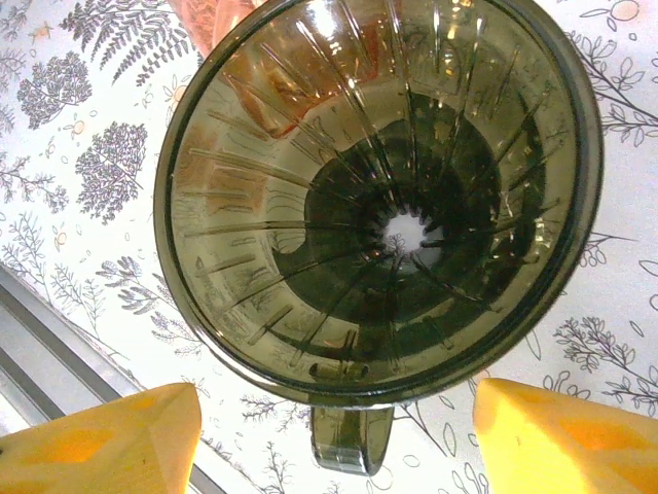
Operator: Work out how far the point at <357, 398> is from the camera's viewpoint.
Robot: 77 mm
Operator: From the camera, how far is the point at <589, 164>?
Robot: 69 mm
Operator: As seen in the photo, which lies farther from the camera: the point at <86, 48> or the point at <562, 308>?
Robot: the point at <86, 48>
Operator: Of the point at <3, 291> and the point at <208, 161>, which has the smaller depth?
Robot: the point at <208, 161>
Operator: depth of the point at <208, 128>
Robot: 117 mm
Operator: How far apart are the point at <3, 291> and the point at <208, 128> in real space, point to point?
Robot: 229 mm
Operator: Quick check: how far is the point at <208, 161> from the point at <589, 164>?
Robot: 97 mm
